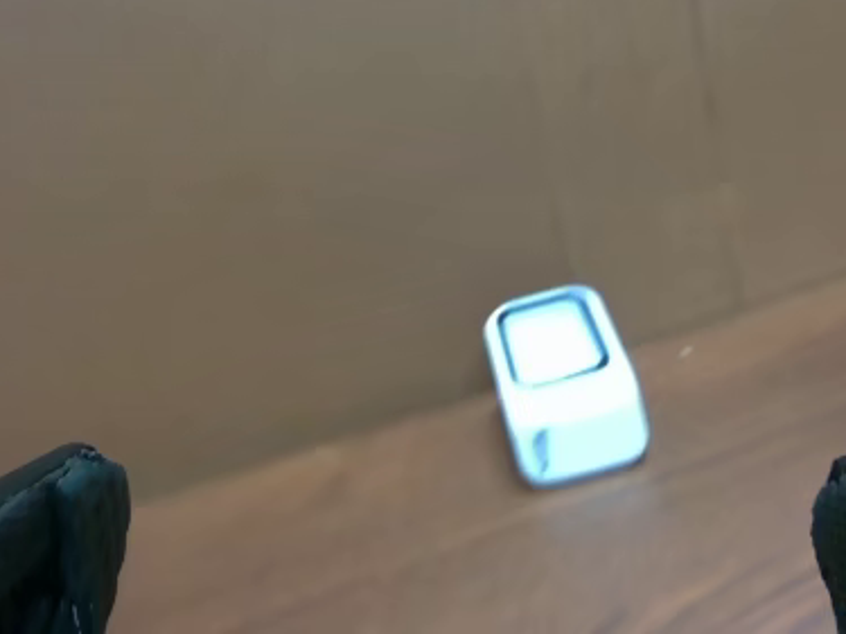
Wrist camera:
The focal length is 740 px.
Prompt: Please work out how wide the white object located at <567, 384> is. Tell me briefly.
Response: I'd say 91 millimeters.

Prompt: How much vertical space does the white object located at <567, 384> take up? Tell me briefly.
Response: Its top is 87 millimeters up.

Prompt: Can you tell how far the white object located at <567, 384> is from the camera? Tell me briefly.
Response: It's roughly 498 millimeters from the lens.

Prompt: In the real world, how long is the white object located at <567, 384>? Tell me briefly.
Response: About 140 millimeters, I think.

